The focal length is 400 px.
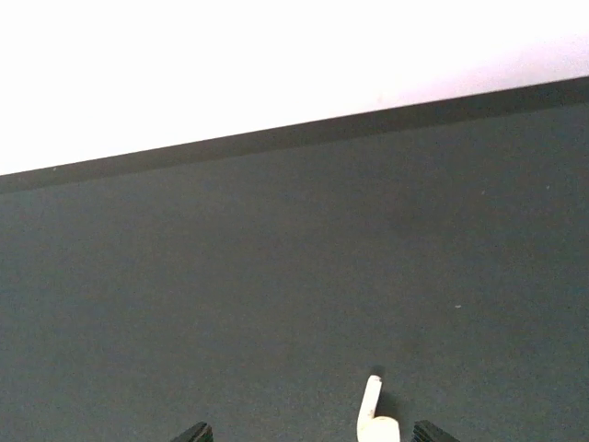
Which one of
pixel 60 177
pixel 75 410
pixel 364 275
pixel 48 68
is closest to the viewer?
pixel 364 275

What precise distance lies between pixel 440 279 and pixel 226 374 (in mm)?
121

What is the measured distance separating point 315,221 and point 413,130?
0.08 m

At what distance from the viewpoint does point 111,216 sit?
280mm

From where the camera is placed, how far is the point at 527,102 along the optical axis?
0.736ft

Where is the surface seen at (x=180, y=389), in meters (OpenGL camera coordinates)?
(-0.061, -0.091, -0.215)

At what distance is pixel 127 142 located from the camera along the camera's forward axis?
0.31 meters

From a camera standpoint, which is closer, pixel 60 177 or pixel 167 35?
pixel 167 35

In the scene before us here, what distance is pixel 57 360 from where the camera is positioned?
0.812ft

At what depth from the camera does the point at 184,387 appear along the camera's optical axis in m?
0.21

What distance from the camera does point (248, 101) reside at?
0.877ft

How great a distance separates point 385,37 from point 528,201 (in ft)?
0.39

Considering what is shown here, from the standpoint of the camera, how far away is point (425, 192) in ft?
0.71

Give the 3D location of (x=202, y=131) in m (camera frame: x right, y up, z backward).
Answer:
(-0.067, 0.065, -0.292)

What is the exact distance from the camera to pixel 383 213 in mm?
219

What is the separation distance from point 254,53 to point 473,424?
0.733 ft

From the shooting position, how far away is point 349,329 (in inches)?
7.88

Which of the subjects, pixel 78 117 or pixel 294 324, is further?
pixel 78 117

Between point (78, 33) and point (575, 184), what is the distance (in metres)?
0.28

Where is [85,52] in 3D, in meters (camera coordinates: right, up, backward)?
(-0.128, 0.103, -0.246)

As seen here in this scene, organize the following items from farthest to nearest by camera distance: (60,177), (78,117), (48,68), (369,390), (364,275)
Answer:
(60,177)
(78,117)
(48,68)
(364,275)
(369,390)

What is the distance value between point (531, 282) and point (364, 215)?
87 millimetres

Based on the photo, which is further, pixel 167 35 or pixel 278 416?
pixel 167 35
